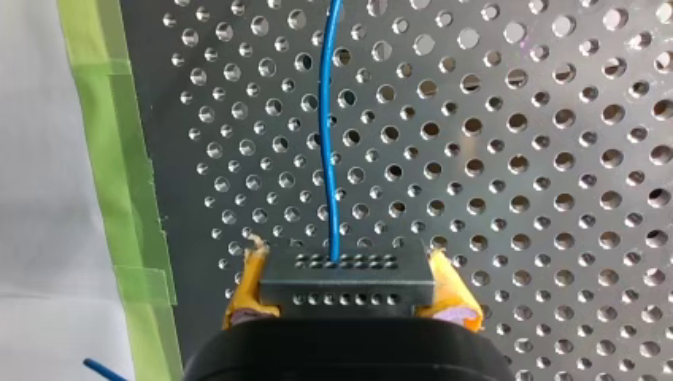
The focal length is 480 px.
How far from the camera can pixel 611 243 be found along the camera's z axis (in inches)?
9.20

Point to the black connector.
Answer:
[346,286]

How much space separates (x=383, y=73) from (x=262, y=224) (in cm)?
10.9

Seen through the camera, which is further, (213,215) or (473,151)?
(213,215)

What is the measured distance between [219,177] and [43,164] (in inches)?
5.05

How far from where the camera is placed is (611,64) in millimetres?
211

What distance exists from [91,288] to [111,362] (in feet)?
0.193

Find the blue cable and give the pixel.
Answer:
(327, 143)

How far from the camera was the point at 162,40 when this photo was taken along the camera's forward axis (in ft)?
0.842

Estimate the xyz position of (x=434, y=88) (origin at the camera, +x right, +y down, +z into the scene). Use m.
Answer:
(0.046, -0.056, 0.230)

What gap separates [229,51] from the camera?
24.9 cm

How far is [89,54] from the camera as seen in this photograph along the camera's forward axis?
27.0 centimetres

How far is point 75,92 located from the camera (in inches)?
11.14

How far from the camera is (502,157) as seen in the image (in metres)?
0.232

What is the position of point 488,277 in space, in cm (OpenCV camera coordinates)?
(7.9, 3.9, 25.4)

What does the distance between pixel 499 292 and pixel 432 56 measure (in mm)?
128

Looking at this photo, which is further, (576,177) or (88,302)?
(88,302)

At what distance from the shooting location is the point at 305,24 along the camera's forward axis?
23.5 cm

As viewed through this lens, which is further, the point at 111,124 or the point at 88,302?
the point at 88,302

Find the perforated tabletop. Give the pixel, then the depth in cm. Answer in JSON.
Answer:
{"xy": [540, 159], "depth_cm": 22.7}
